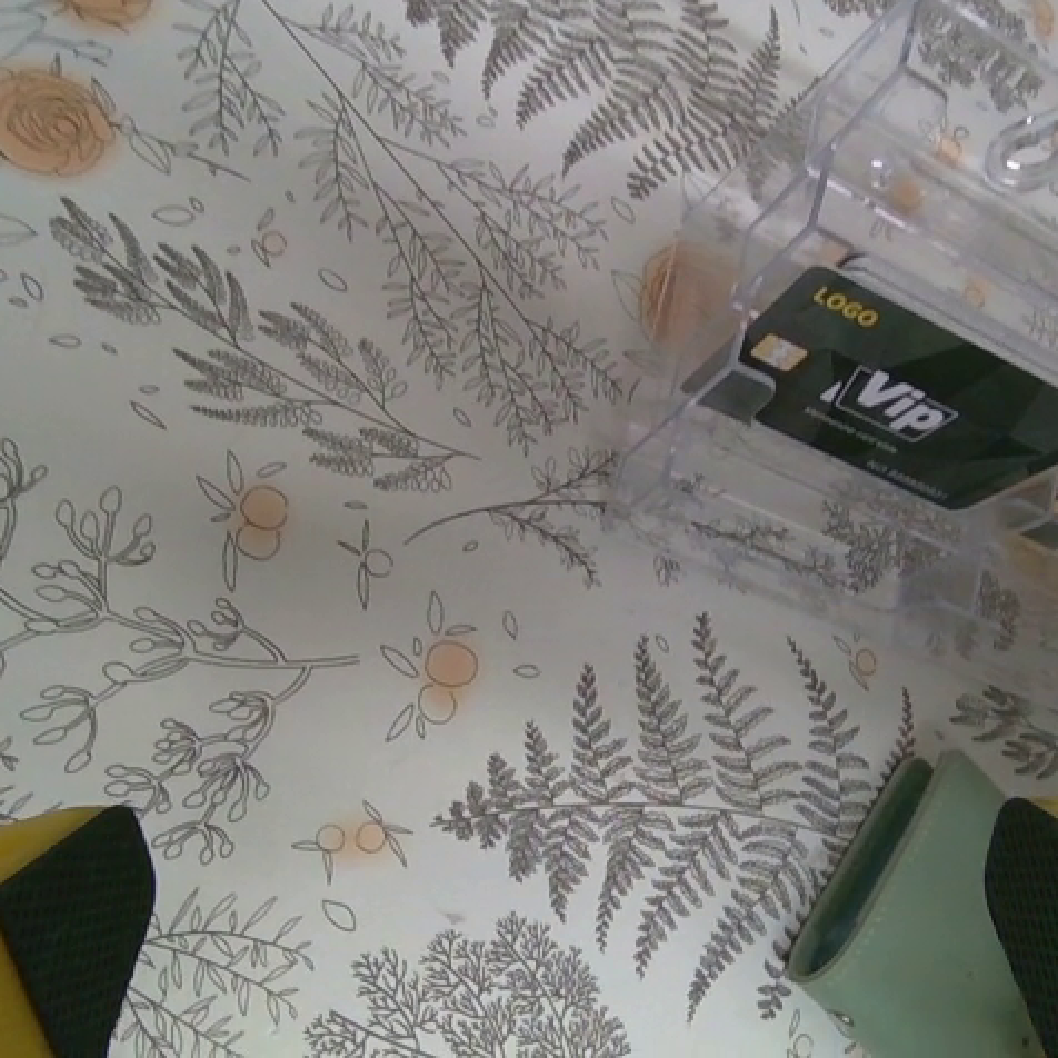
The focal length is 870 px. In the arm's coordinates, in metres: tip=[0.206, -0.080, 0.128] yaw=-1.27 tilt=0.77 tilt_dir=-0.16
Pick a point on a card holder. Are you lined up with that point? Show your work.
Card holder: pixel (894, 952)
Spot straight below the gripper: (368, 780)
Offset right in the picture ≈ 0.133 m
Offset up in the picture ≈ -0.048 m
Picture right, in the arm's axes = (cos(yaw), sin(yaw)) = (cos(-1.27), sin(-1.27)) = (0.296, -0.955)
Picture up, in the arm's axes = (-sin(yaw), cos(yaw)) = (0.955, 0.296)
Move = offset right × picture right + offset up × picture up = 0.133 × (0.296, -0.955) + (-0.048) × (0.955, 0.296) = (-0.006, -0.141) m
New position = tip + move = (0.206, -0.080) + (-0.006, -0.141) = (0.200, -0.221) m
Distance to move = √((-0.006)² + (-0.141)²) = 0.141 m
Lined up (within 0.02 m)? 0.141 ≥ 0.02, so no
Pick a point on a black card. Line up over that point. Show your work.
Black card: pixel (881, 390)
Spot straight below the gripper: (368, 780)
Offset right in the picture ≈ 0.108 m
Offset up in the picture ≈ 0.088 m
Picture right, in the arm's axes = (cos(yaw), sin(yaw)) = (cos(-1.27), sin(-1.27)) = (0.296, -0.955)
Picture up, in the arm's axes = (-sin(yaw), cos(yaw)) = (0.955, 0.296)
Move = offset right × picture right + offset up × picture up = 0.108 × (0.296, -0.955) + 0.088 × (0.955, 0.296) = (0.116, -0.077) m
New position = tip + move = (0.206, -0.080) + (0.116, -0.077) = (0.322, -0.157) m
Distance to move = √(0.116² + (-0.077)²) = 0.139 m
Lined up to begin with (within 0.02 m)? 0.139 ≥ 0.02, so no
